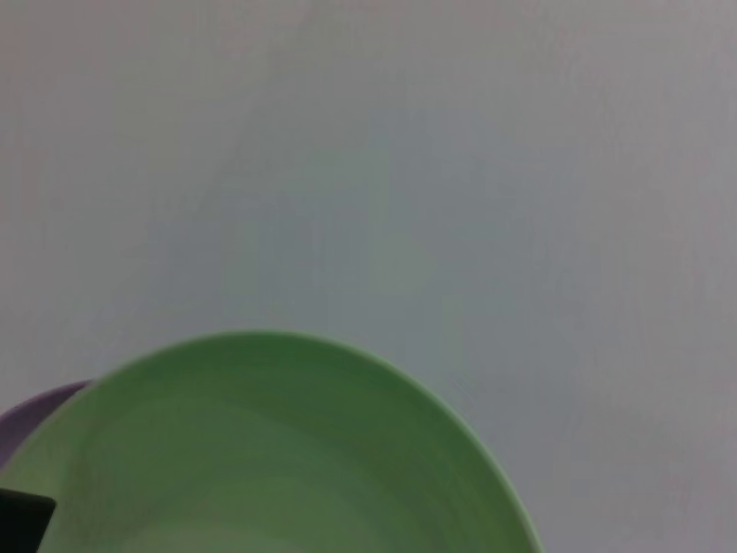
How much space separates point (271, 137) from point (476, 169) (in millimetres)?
194

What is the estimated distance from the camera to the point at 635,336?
0.557m

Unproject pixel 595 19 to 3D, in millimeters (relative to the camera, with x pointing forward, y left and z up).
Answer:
(642, -200, 236)

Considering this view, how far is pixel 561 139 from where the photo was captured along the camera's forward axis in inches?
24.23

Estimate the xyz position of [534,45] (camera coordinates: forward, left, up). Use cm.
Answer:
(64.3, -14.5, 21.3)

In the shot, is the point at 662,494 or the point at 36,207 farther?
the point at 36,207

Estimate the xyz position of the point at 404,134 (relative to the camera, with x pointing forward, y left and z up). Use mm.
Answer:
(638, -26, 132)

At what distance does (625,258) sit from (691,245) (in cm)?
5.0

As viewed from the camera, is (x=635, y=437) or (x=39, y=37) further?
(x=39, y=37)

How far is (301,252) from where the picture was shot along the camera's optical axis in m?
0.622

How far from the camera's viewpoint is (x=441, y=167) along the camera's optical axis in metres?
0.625

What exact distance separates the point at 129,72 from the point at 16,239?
19.2cm

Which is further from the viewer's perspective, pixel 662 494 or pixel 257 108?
pixel 257 108

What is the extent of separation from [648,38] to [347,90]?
0.275m

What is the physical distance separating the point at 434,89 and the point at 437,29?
62 millimetres

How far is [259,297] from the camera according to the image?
61.6 cm

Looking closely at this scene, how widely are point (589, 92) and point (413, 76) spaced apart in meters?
0.158

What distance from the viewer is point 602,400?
54.8cm

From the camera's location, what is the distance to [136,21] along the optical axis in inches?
27.46

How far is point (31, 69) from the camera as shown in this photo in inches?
27.24

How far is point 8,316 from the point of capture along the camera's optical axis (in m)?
0.634
